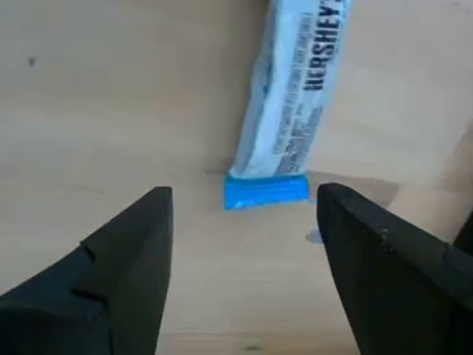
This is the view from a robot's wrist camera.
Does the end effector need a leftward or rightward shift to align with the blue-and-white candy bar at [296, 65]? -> From what I can see, right.
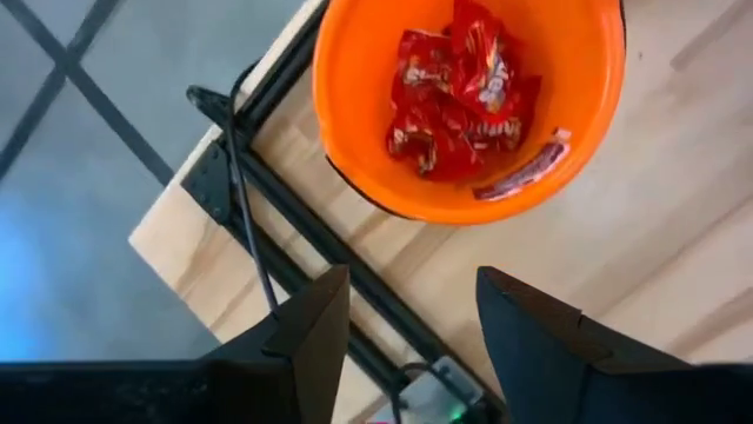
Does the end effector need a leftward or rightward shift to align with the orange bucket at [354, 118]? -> From what I can see, left.
